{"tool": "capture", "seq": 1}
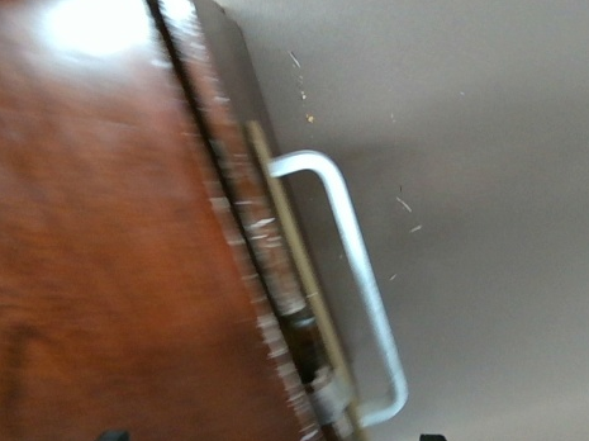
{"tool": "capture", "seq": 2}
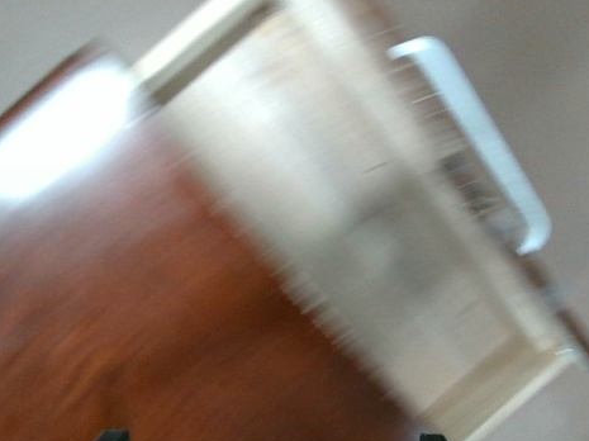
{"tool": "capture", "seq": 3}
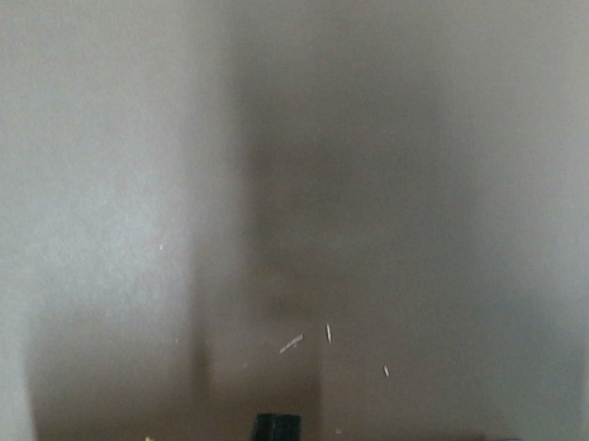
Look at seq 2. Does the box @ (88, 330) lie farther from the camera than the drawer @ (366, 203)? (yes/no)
no
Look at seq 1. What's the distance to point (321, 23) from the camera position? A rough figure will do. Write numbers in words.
three hundred sixty-four millimetres
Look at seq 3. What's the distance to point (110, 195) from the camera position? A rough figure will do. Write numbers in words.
two hundred seventy-two millimetres
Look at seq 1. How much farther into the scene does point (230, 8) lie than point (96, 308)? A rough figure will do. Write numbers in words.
one hundred sixty millimetres
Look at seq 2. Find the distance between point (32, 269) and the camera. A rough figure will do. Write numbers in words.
two hundred twenty-nine millimetres
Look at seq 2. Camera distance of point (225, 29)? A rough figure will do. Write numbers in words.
two hundred eighty-five millimetres
